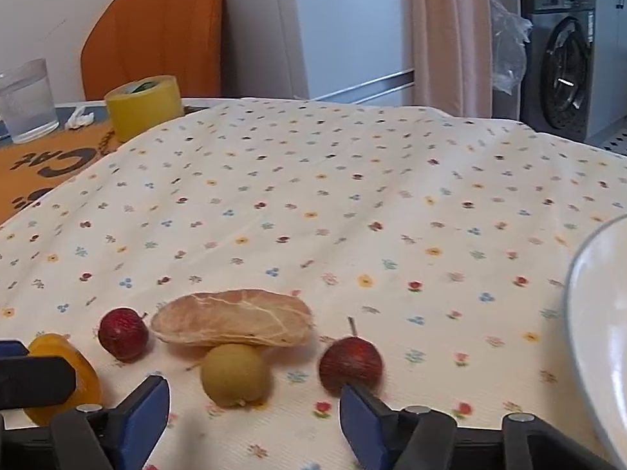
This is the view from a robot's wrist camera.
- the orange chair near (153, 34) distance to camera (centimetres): 104.6
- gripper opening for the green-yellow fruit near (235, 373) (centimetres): 2.8
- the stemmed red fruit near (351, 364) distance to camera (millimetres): 178
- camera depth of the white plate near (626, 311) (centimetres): 17.0
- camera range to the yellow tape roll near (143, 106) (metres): 0.458
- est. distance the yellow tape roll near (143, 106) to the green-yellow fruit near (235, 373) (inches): 14.1
